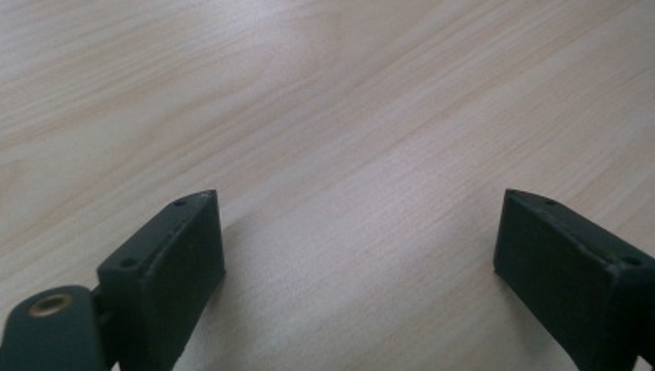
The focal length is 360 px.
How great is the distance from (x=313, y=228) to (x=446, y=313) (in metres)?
0.052

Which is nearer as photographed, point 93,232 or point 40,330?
point 40,330

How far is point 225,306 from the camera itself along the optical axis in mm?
117

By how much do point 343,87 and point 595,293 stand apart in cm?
11.4

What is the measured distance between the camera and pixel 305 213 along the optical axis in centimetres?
13.0

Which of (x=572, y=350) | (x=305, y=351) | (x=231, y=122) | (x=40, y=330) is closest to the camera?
(x=40, y=330)

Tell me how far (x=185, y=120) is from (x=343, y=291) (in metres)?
0.091

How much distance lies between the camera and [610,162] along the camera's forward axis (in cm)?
14.2

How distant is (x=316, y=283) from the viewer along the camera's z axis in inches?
4.75

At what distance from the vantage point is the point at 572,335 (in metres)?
0.075

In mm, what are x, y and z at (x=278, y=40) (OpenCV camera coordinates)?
(-22, -65, 163)

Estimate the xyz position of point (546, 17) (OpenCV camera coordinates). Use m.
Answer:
(0.105, -0.081, 0.173)

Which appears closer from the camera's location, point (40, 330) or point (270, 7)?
point (40, 330)

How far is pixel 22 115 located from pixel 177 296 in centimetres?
12.8

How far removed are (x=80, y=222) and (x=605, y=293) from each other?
0.500 ft

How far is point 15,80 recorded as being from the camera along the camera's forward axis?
15.2 centimetres

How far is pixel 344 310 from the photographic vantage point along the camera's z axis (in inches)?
4.62

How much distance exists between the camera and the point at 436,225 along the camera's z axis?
0.130m

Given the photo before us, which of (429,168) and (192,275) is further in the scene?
(429,168)

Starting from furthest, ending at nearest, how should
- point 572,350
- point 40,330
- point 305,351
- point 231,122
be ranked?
point 231,122, point 305,351, point 572,350, point 40,330

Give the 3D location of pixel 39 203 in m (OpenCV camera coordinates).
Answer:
(-0.105, 0.007, 0.129)

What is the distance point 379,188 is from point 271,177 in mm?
41

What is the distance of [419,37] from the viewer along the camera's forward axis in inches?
6.54
